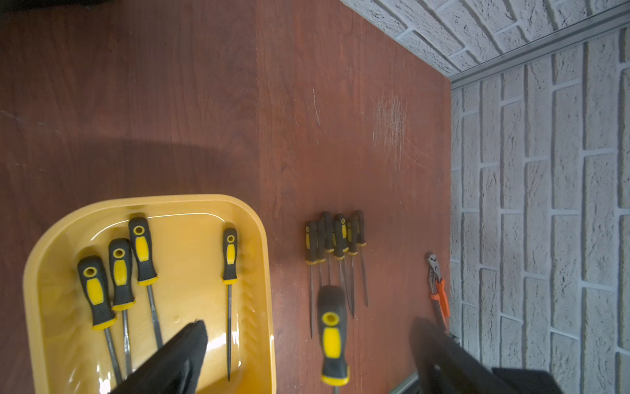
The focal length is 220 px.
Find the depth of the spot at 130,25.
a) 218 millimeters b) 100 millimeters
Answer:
a)
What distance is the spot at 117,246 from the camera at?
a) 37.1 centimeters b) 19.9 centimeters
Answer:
b)
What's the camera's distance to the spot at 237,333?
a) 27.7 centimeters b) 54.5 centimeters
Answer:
a)
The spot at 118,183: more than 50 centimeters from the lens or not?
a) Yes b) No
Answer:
b)
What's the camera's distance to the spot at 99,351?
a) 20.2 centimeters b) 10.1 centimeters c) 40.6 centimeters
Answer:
a)
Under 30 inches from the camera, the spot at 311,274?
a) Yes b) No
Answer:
a)
